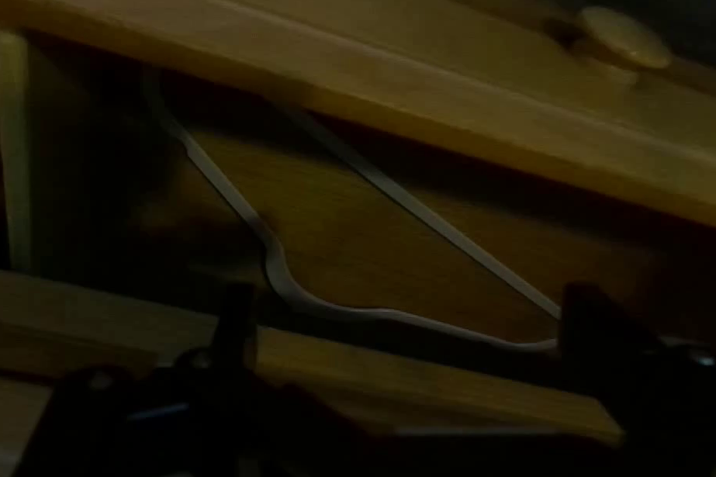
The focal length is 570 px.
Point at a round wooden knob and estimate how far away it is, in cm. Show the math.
Pixel: (623, 47)
Edges: (577, 18), (654, 68)
Size in pixels = sqrt((654 - 577)^2 + (68 - 18)^2) = 92 px
True size: about 3.9 cm
Depth = focal length * true size / size in pixels = 570 * 3.9 / 92 = 24.2 cm
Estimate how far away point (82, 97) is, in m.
0.270
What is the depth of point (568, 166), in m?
0.211
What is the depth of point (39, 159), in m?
0.243
